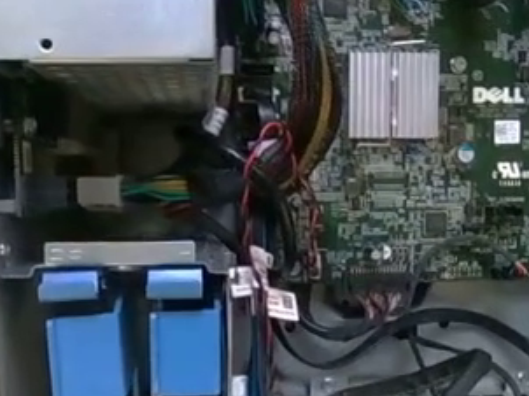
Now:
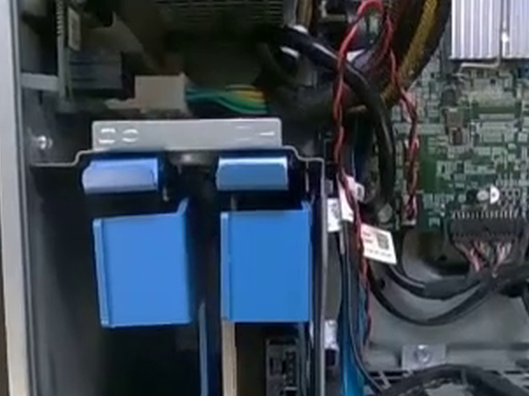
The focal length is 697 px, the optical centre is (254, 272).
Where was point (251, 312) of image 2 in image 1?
[175, 389]
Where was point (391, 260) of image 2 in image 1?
[294, 317]
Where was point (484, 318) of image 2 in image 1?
[379, 354]
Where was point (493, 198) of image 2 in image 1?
[385, 255]
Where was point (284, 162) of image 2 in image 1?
[199, 275]
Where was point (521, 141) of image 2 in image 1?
[409, 206]
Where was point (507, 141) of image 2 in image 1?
[397, 206]
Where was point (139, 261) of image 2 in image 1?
[83, 352]
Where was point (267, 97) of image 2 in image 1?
[189, 184]
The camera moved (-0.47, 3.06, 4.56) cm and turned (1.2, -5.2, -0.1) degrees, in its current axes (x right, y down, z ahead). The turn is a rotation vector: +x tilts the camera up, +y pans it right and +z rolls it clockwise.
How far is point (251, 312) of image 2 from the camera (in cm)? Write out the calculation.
Match in image 1: (175, 389)
Lens distortion: small
With the camera's turn undone = (175, 389) rotated by (-1.2, 5.2, 0.1) degrees = (238, 403)
Parallax in y = 403 - 312 = 91 px
Pixels from centre = 403 - 272 = 131 px
Depth = (focal length * move down - pixels from centre * move ahead) / parallax = (697 * 3.06 - 131 * 4.56) / 91 = (2132.82 - 597.36) / 91 = 1535.46 / 91 = 16.9 cm
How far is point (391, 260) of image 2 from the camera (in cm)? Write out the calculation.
Match in image 1: (294, 317)
Lens distortion: small
With the camera's turn undone = (294, 317) rotated by (-1.2, 5.2, 0.1) degrees = (358, 332)
Parallax in y = 332 - 260 = 72 px
Pixels from centre = 332 - 272 = 60 px
Depth = (focal length * move down - pixels from centre * move ahead) / parallax = (697 * 3.06 - 60 * 4.56) / 72 = (2132.82 - 273.6) / 72 = 1859.22 / 72 = 25.8 cm
